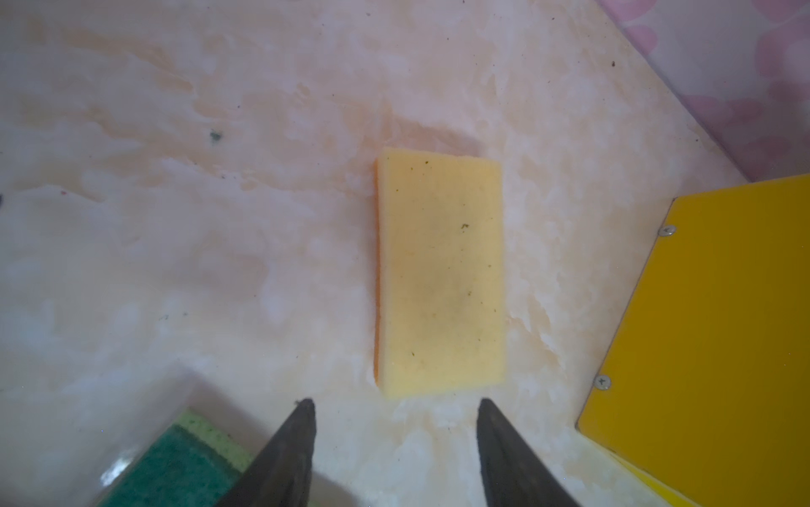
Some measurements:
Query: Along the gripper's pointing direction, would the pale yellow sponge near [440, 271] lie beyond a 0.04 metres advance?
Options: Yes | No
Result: Yes
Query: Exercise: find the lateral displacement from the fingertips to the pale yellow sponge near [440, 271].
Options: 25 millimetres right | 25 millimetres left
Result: 25 millimetres right
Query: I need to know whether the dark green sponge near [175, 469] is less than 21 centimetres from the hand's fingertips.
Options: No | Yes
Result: Yes
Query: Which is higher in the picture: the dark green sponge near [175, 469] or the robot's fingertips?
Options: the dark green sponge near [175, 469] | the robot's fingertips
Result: the robot's fingertips
